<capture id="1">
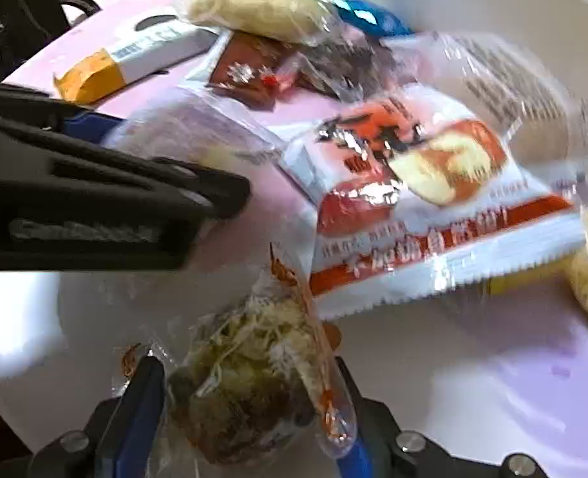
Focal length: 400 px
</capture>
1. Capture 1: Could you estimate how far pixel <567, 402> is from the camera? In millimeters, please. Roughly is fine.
129
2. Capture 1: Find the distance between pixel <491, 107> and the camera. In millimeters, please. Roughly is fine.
167
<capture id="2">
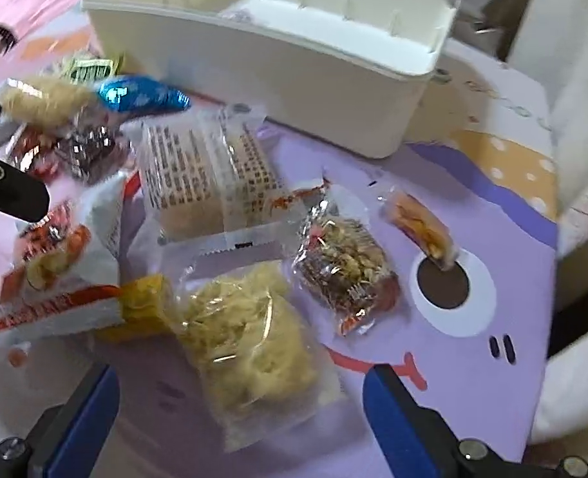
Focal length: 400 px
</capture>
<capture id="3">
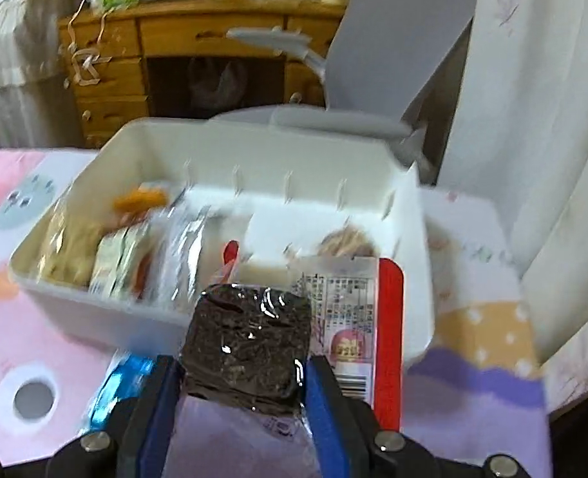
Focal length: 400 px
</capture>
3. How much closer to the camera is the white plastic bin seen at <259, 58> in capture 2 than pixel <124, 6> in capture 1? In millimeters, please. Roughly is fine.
96
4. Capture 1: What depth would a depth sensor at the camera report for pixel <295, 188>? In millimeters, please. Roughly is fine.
184
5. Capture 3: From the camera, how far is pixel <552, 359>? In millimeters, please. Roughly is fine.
299
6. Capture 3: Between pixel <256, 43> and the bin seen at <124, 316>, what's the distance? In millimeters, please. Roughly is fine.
923
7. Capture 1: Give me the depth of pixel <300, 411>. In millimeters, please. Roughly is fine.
100
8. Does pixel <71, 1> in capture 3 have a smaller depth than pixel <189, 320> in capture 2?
no
